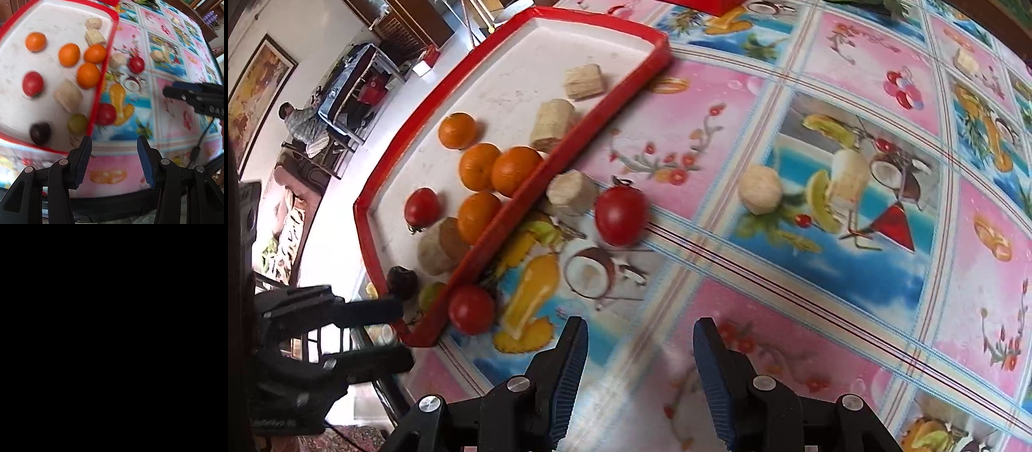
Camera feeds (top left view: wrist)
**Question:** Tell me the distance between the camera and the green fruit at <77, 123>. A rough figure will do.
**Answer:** 141mm

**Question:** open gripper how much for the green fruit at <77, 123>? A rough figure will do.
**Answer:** 24mm

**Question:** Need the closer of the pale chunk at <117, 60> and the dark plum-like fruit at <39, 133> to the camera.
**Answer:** the dark plum-like fruit

